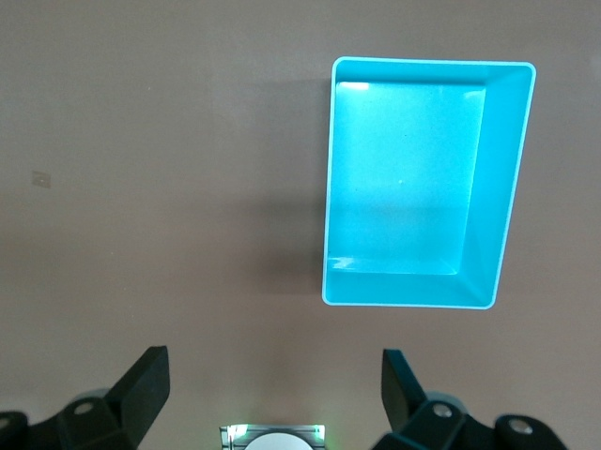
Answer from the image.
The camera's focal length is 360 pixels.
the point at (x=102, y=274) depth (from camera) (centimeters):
60.8
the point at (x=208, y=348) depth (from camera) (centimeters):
64.0
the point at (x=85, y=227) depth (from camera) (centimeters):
58.8
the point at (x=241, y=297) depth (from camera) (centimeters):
61.5
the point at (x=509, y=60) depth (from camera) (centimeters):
51.8
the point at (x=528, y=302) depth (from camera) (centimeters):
61.0
